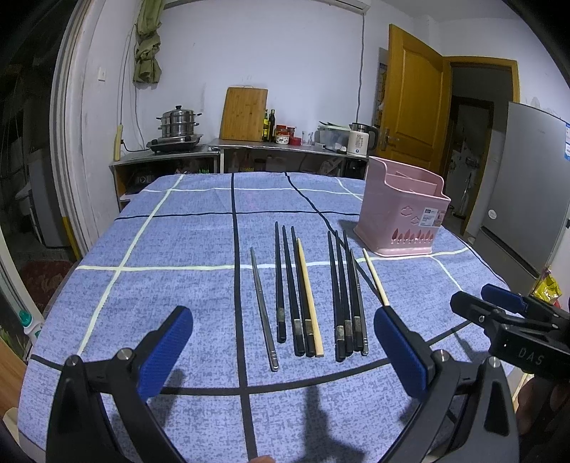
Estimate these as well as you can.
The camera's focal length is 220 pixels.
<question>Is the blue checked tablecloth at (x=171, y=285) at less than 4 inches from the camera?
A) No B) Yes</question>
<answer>A</answer>
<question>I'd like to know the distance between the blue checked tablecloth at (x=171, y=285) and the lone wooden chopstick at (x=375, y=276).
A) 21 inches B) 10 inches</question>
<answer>B</answer>
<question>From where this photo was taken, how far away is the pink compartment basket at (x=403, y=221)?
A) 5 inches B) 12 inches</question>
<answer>B</answer>
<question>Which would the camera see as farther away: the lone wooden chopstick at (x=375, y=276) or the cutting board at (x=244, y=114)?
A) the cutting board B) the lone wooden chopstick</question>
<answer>A</answer>
